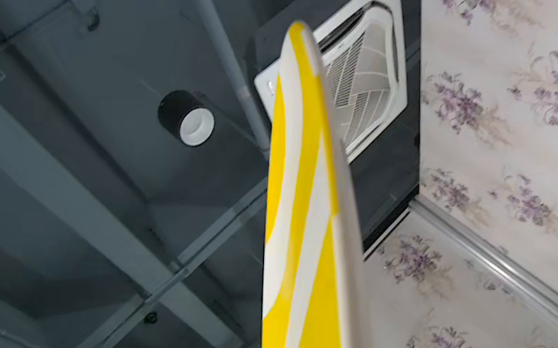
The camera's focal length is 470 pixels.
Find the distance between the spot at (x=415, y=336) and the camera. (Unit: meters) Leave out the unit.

0.90

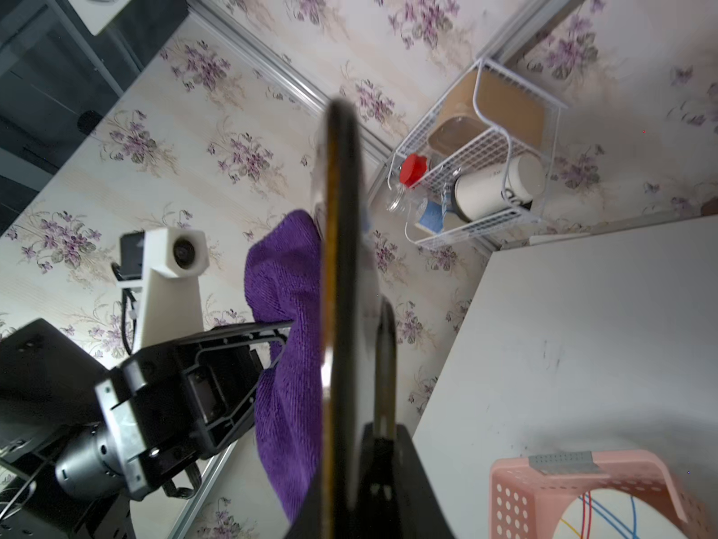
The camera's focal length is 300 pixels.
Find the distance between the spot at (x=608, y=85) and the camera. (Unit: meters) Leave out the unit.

0.42

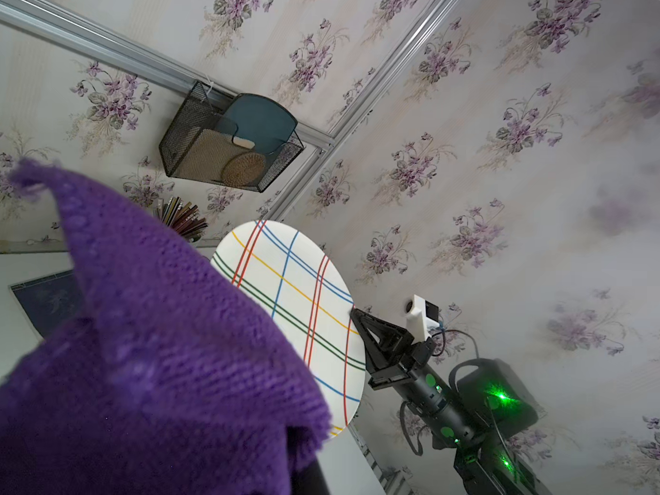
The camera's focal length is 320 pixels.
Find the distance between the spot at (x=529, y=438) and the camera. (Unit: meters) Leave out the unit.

0.75

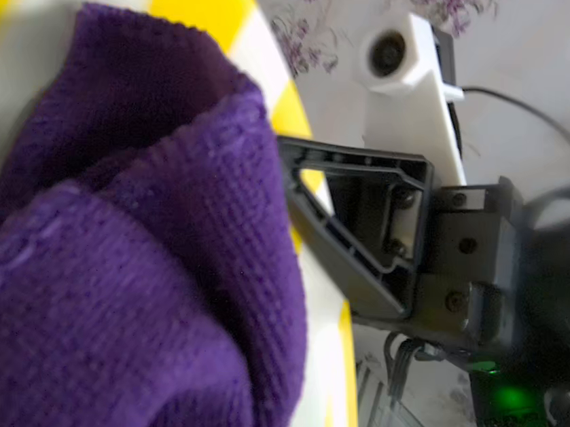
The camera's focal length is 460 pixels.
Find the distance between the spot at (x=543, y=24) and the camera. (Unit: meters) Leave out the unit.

0.56

